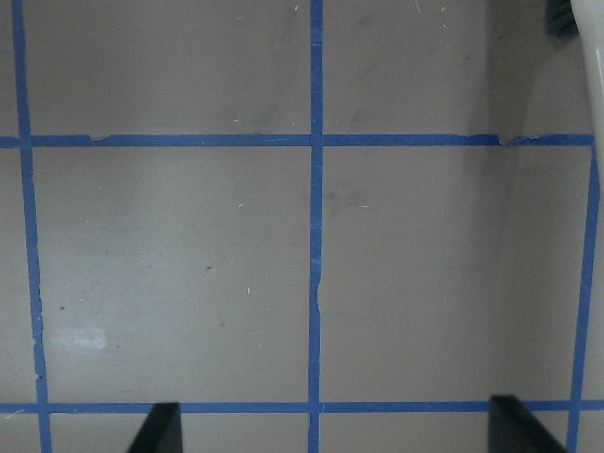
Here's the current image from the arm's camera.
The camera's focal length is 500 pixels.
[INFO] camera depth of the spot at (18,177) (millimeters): 420
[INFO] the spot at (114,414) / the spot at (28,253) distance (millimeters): 163
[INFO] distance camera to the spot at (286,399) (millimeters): 454
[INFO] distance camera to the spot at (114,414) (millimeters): 452
